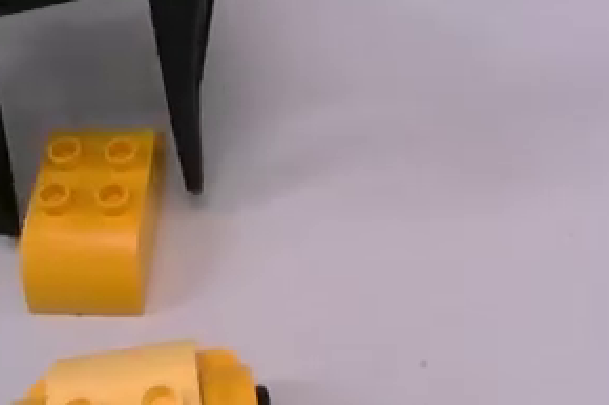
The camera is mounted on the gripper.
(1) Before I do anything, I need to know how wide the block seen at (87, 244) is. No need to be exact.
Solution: 35 millimetres
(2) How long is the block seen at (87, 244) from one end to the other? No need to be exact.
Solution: 53 millimetres
